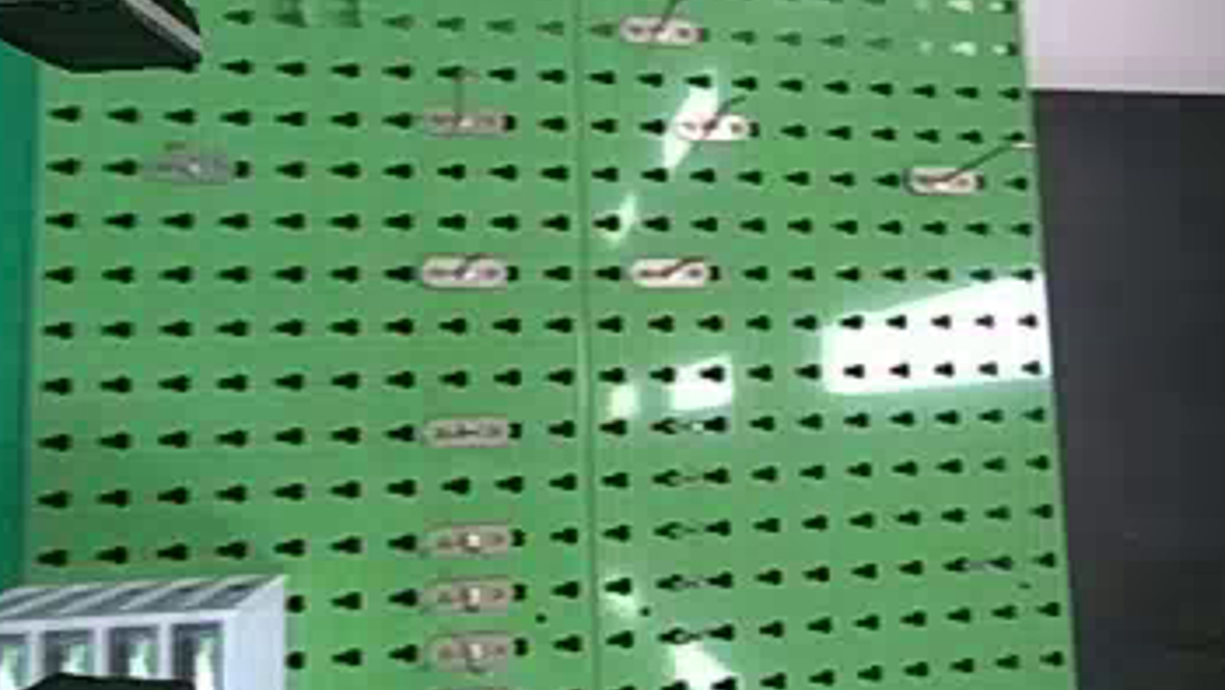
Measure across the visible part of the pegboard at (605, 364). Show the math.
True size ≈ 98.5 cm
Edges: (33, 364), (1048, 364)
Size in pixels = 1048 - 33 = 1015 px
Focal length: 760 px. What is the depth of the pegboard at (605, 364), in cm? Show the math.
Depth = focal length × true size / size in pixels = 760 × 98.5 / 1015 = 73.8 cm
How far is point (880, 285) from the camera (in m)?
0.770
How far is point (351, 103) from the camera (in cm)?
71.7
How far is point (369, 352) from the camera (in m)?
0.698
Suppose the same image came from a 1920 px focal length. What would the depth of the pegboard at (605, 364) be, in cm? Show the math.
Depth = focal length × true size / size in pixels = 1920 × 98.5 / 1015 = 186.3 cm
